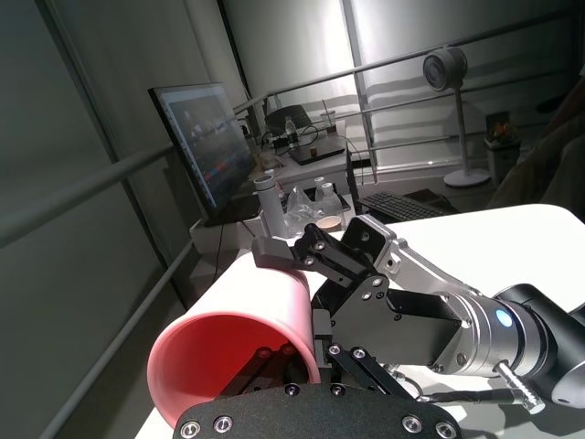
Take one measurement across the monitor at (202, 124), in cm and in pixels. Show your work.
Real size ≈ 36.4 cm
Endpoints: (184, 86), (234, 192)
Size in pixels = √((234 - 184)² + (192 - 86)²) = 117 px
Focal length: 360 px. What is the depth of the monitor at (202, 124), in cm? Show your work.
Depth = focal length · real size / size in pixels = 360 · 36.4 / 117 = 112.0 cm
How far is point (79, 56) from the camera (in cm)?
115.8
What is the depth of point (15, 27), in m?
0.94
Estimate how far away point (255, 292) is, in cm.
15.2
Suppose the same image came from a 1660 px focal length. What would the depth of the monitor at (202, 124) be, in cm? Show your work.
Depth = focal length · real size / size in pixels = 1660 · 36.4 / 117 = 516.4 cm
